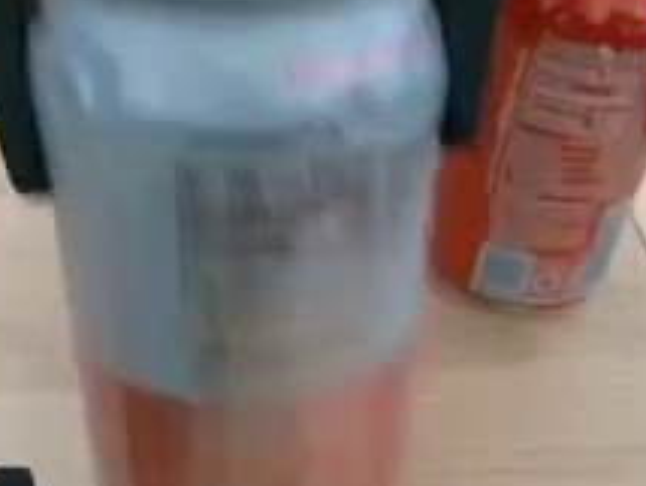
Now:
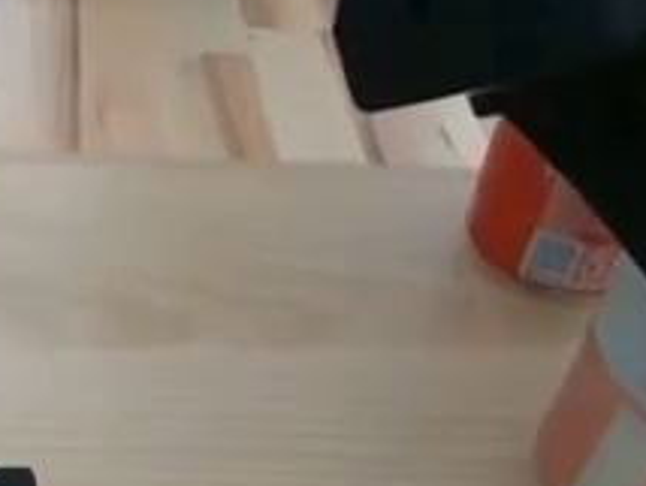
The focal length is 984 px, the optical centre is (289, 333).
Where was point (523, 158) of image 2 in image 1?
[465, 172]
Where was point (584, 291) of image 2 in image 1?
[543, 305]
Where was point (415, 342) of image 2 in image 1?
hidden
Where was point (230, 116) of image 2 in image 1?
hidden
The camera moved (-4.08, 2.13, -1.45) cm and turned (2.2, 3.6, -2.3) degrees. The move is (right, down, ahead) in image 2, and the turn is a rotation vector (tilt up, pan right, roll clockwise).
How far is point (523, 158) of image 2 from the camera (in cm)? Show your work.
Match in image 1: (465, 172)
Lens distortion: small
Corrected for the turn = (465, 172) rotated by (-2.2, -3.6, 2.3) degrees = (407, 218)
Parallax in x = 407 − 523 = -116 px
Pixels from centre = 407 − 289 = 118 px
Depth = (focal length × move right − pixels from centre × move ahead) ÷ parallax = (984 × (-4.08) − 118 × (-1.45)) ÷ (-116) = (-4014.72 − (-171.1)) ÷ (-116) = -3843.62 ÷ (-116) = 33.1 cm
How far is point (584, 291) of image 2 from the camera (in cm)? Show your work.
Match in image 1: (543, 305)
Lens distortion: small
Corrected for the turn = (543, 305) rotated by (-2.2, -3.6, 2.3) degrees = (478, 352)
Parallax in x = 478 − 584 = -106 px
Pixels from centre = 478 − 289 = 189 px
Depth = (focal length × move right − pixels from centre × move ahead) ÷ parallax = (984 × (-4.08) − 189 × (-1.45)) ÷ (-106) = (-4014.72 − (-274.05)) ÷ (-106) = -3740.67 ÷ (-106) = 35.3 cm
